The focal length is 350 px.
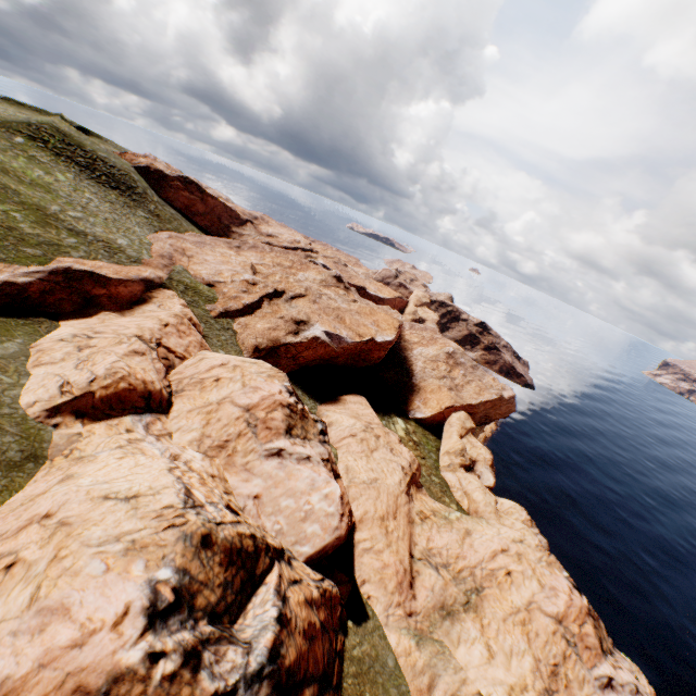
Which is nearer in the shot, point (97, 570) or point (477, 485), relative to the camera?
point (97, 570)

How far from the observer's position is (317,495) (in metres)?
21.0

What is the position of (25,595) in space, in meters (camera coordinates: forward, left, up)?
(10.02, 9.29, -7.13)

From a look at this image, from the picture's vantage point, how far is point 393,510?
90.8 ft

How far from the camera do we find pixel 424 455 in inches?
1778

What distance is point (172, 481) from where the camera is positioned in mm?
14031

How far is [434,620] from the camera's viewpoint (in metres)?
22.8

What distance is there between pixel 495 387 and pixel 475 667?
154 ft

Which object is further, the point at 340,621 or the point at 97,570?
the point at 340,621

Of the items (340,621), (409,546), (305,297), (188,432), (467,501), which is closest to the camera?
(340,621)

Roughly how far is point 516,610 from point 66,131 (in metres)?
80.8

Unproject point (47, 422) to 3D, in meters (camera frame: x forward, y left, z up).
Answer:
(17.97, 15.53, -3.85)

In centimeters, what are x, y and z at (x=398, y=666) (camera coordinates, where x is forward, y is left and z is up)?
(1919, -279, -1754)

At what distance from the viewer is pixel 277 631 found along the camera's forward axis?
1184 cm

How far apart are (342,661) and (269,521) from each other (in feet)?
24.9

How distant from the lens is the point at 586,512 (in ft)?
170

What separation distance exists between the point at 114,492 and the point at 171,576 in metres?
4.35

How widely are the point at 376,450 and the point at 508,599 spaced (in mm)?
14575

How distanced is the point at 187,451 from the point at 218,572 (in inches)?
389

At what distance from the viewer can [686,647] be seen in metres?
37.1

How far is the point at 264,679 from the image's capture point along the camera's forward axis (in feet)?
33.5

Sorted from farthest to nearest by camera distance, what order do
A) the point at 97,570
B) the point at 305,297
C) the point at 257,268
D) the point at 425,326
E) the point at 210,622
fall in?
the point at 425,326 > the point at 257,268 > the point at 305,297 > the point at 210,622 > the point at 97,570

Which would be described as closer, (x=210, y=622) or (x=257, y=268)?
(x=210, y=622)
